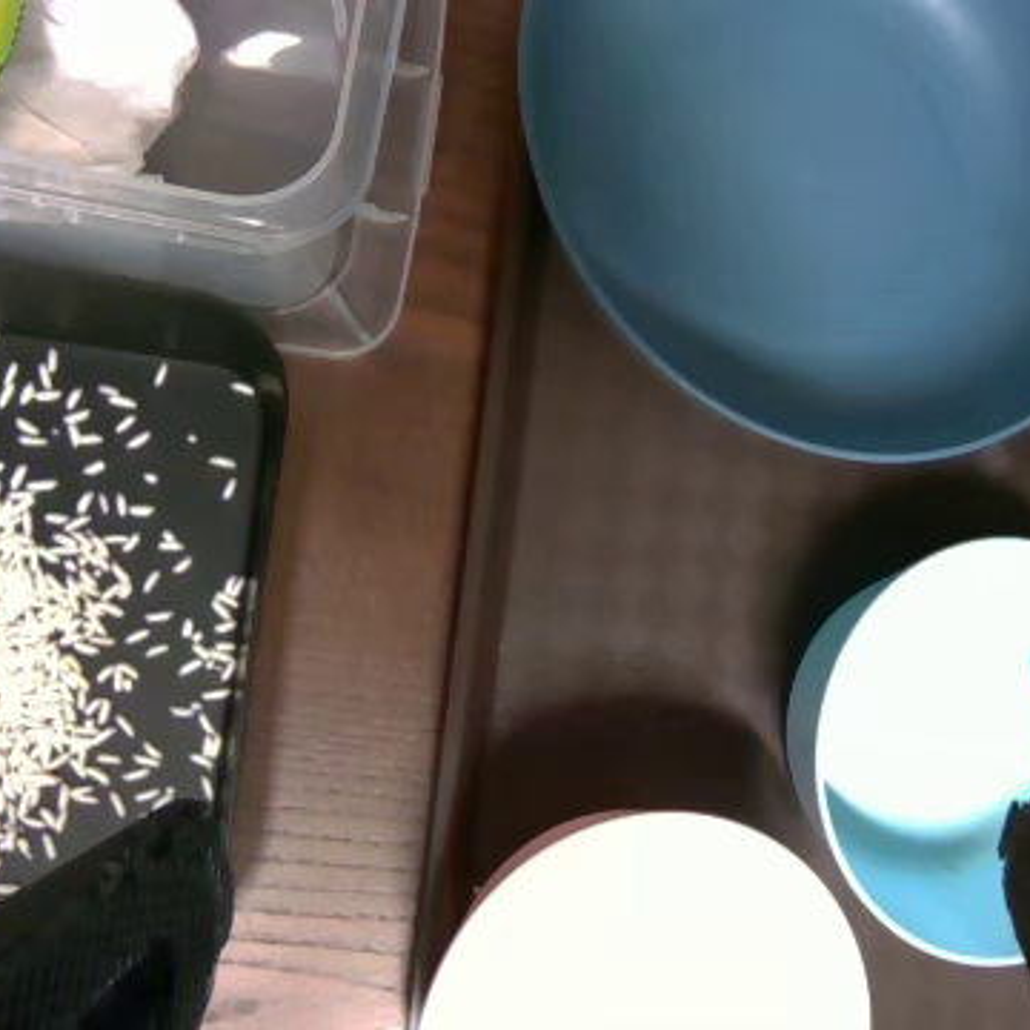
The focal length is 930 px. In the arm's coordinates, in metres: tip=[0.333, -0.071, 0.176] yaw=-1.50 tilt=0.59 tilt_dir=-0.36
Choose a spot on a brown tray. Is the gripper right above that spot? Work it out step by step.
Brown tray: at (676, 539)
Going straight down, the gripper lands at: (438, 678)
Gap right in the picture ≈ 0.072 m
Gap up in the picture ≈ 0.042 m
Picture right, in the arm's axes = (cos(yaw), sin(yaw)) = (cos(-1.50), sin(-1.50)) = (0.071, -0.997)
Picture up, in the arm's axes = (-sin(yaw), cos(yaw)) = (0.997, 0.071)
Move = gap right × picture right + gap up × picture up = 0.072 × (0.071, -0.997) + 0.042 × (0.997, 0.071) = (0.047, -0.069) m
New position = tip + move = (0.333, -0.071) + (0.047, -0.069) = (0.380, -0.140) m
Distance to move = √(0.047² + (-0.069)²) = 0.083 m
Lined up (within 0.02 m)? 0.083 ≥ 0.02, so no
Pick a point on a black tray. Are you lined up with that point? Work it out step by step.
Black tray: at (118, 327)
Going straight down, the gripper lands at: (438, 678)
Gap right in the picture ≈ -0.088 m
Gap up in the picture ≈ 0.095 m
Picture right, in the arm's axes = (cos(yaw), sin(yaw)) = (cos(-1.50), sin(-1.50)) = (0.071, -0.997)
Picture up, in the arm's axes = (-sin(yaw), cos(yaw)) = (0.997, 0.071)
Move = gap right × picture right + gap up × picture up = -0.088 × (0.071, -0.997) + 0.095 × (0.997, 0.071) = (0.088, 0.094) m
New position = tip + move = (0.333, -0.071) + (0.088, 0.094) = (0.421, 0.023) m
Distance to move = √(0.088² + 0.094²) = 0.129 m
Lined up (within 0.02 m)? 0.129 ≥ 0.02, so no
